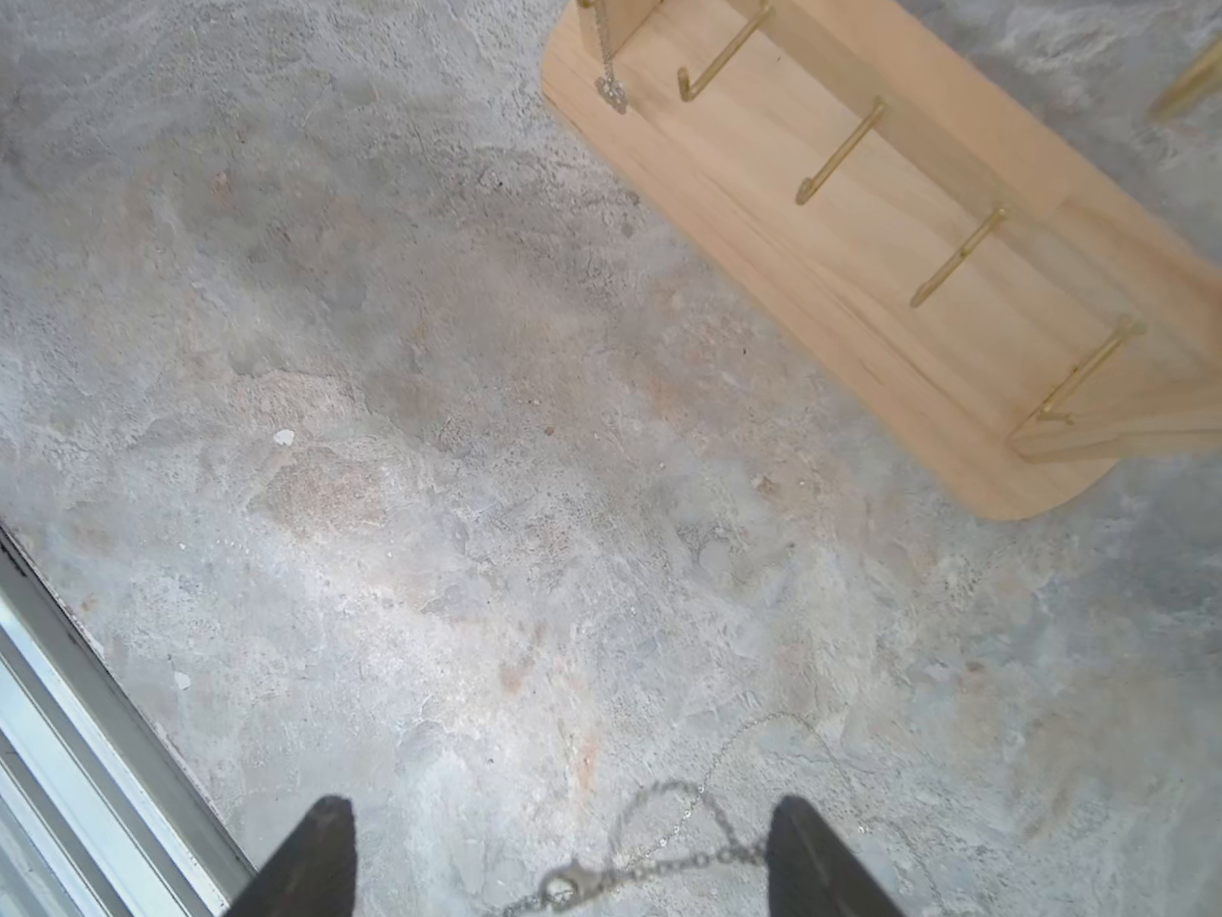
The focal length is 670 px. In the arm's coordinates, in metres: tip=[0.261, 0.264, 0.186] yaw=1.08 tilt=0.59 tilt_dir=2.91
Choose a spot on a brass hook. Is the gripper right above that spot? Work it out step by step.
Brass hook: at (688, 88)
Going straight down, the gripper lands at: (633, 629)
Error right in the picture ≈ 0.023 m
Error up in the picture ≈ 0.195 m
Picture right, in the arm's axes = (cos(yaw), sin(yaw)) = (cos(1.08), sin(1.08)) = (0.471, 0.882)
Picture up, in the arm's axes = (-sin(yaw), cos(yaw)) = (-0.882, 0.471)
Move = error right × picture right + error up × picture up = 0.023 × (0.471, 0.882) + 0.195 × (-0.882, 0.471) = (-0.161, 0.112) m
Target = tip + move = (0.261, 0.264) + (-0.161, 0.112) = (0.100, 0.376) m
Distance to move = √((-0.161)² + 0.112²) = 0.196 m
Lined up (within 0.02 m)? 0.196 ≥ 0.02, so no
